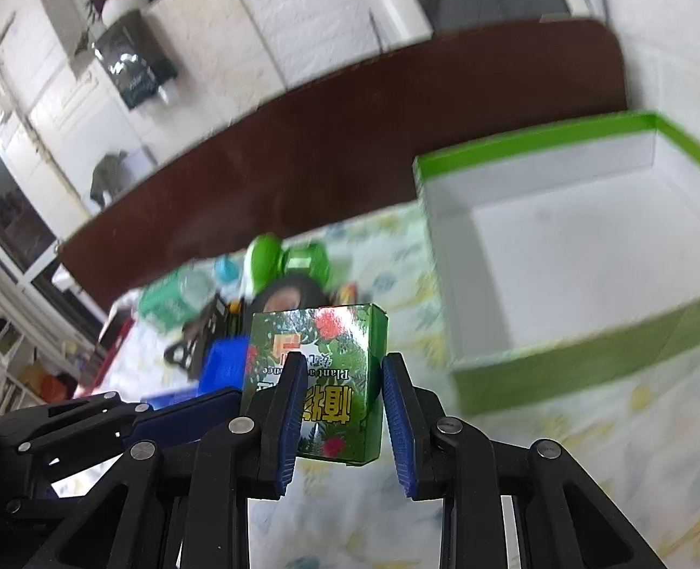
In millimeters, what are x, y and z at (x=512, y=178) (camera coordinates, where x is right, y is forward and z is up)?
(155, 280, 100)

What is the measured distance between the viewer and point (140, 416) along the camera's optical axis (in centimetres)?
10.9

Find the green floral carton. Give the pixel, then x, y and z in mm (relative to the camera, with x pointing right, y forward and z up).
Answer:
(317, 383), at (-12, 119, -37)

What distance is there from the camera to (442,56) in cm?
22.4

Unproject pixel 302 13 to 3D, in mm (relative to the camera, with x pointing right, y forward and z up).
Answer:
(-108, 576, 624)

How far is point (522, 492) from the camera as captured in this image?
0.062 metres

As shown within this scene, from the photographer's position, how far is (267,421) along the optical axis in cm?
8.2

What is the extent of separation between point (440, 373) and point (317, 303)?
0.107 m

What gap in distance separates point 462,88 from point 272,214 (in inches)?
9.11

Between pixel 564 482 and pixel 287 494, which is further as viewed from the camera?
pixel 287 494

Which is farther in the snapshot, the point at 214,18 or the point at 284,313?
the point at 214,18

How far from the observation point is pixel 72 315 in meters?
1.664

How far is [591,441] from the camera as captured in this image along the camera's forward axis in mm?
136

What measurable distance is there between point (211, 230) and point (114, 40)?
692mm

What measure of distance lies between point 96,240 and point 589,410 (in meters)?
0.595

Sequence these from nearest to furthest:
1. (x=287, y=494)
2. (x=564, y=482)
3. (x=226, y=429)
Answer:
(x=564, y=482) < (x=226, y=429) < (x=287, y=494)

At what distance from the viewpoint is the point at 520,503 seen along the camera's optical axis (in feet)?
0.203

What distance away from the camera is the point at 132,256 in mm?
411
